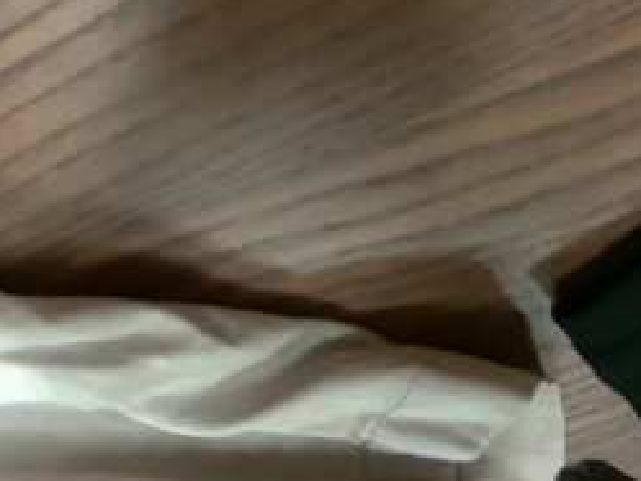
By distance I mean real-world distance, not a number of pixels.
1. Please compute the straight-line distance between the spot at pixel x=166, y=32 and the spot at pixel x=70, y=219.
6 centimeters
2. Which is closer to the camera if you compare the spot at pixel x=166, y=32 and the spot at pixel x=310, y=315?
the spot at pixel x=166, y=32
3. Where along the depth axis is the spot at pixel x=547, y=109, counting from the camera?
21 centimeters
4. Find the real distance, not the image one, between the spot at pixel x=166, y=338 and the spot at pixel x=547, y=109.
11 centimeters
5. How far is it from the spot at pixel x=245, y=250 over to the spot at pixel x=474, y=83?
7 centimeters
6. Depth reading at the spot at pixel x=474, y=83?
20 centimeters
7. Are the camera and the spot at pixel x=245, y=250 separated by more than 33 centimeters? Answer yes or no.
no
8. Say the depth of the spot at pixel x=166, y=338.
22 centimeters
